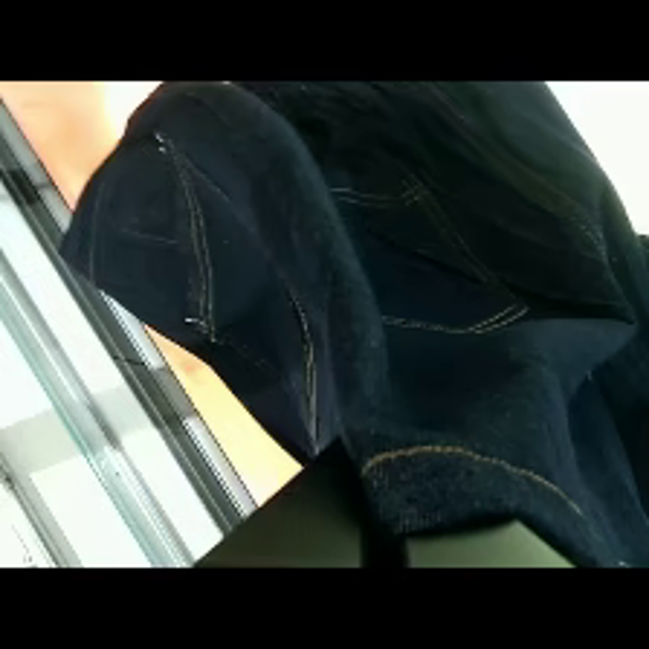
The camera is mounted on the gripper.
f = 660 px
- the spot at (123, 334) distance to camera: 44.1 cm.
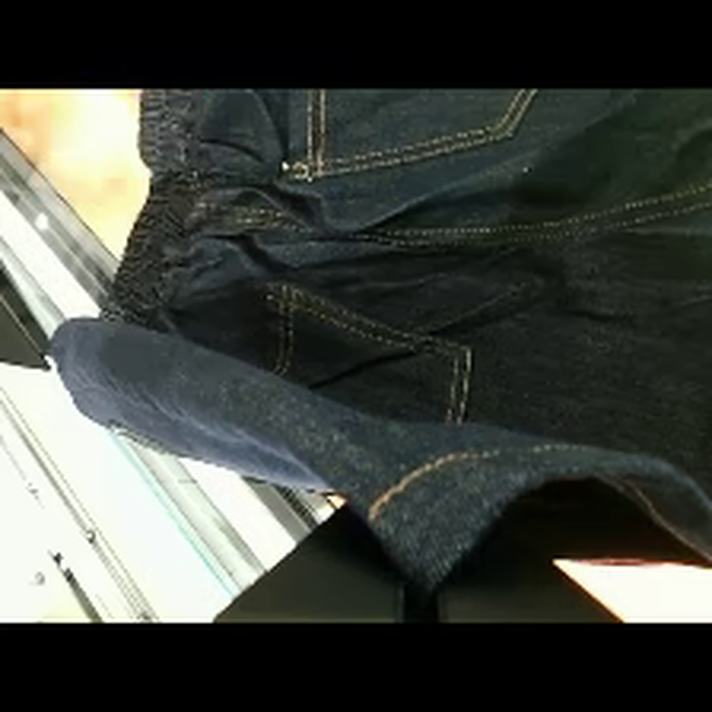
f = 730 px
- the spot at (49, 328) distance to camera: 45.8 cm.
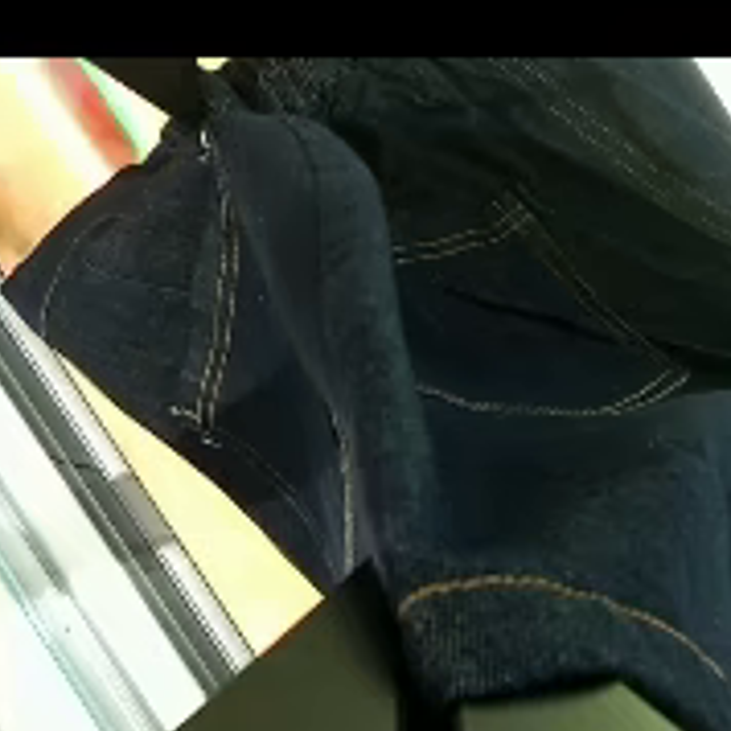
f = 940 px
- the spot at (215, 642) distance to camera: 42.2 cm.
